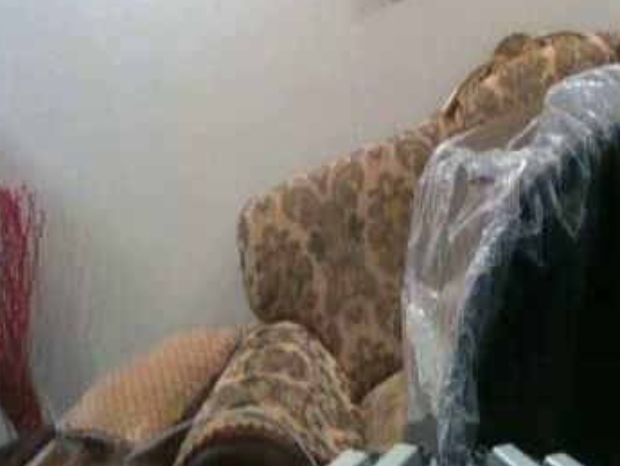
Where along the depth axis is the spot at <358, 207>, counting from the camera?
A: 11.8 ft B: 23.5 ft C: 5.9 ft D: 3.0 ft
C

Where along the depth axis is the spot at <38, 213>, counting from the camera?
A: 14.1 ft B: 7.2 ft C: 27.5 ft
B

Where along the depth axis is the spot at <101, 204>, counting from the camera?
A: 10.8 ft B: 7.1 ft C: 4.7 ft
B

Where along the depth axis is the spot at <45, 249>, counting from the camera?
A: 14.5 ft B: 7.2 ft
B

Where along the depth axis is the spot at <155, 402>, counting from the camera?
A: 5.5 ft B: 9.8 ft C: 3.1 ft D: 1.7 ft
A

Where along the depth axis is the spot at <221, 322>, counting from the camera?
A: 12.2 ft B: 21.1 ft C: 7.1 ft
C

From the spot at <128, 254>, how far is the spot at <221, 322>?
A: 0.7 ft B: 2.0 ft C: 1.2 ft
C

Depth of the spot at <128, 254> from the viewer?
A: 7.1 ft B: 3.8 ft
A

